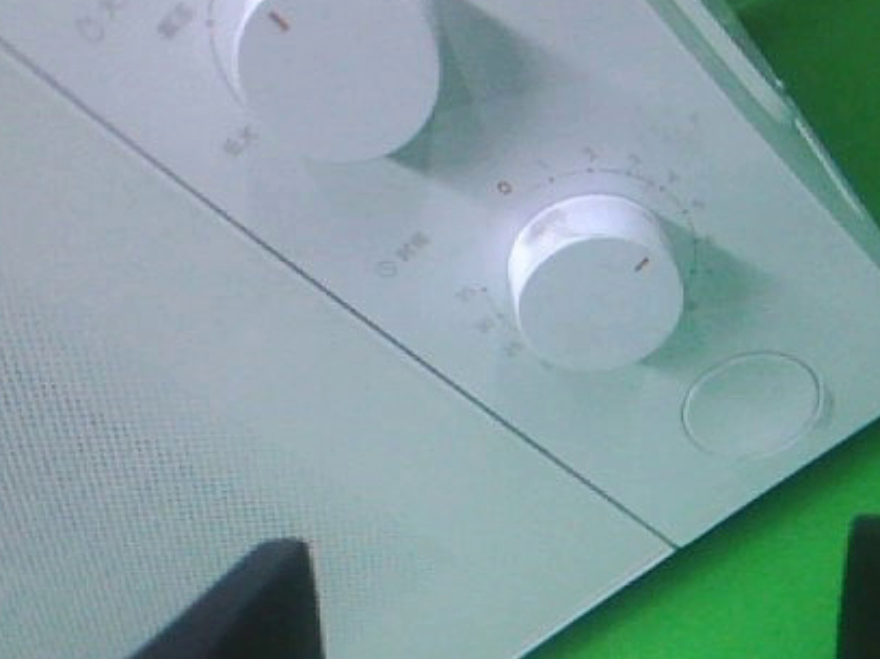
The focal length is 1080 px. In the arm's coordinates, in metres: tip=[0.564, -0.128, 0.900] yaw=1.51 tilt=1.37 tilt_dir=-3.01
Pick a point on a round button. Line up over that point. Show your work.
Round button: pixel (749, 402)
Where the gripper would land: below the picture
Offset right in the picture ≈ -0.016 m
Offset up in the picture ≈ 0.128 m
Picture right, in the arm's axes = (cos(yaw), sin(yaw)) = (cos(1.51), sin(1.51)) = (0.061, 0.998)
Picture up, in the arm's axes = (-sin(yaw), cos(yaw)) = (-0.998, 0.061)
Move = offset right * picture right + offset up * picture up = -0.016 * (0.061, 0.998) + 0.128 * (-0.998, 0.061) = (-0.129, -0.008) m
Goal = tip + move = (0.564, -0.128) + (-0.129, -0.008) = (0.435, -0.136) m
Distance to move = sqrt((-0.129)^2 + (-0.008)^2) = 0.129 m
Lined up to begin with (within 0.02 m)? 0.129 >= 0.02, so no
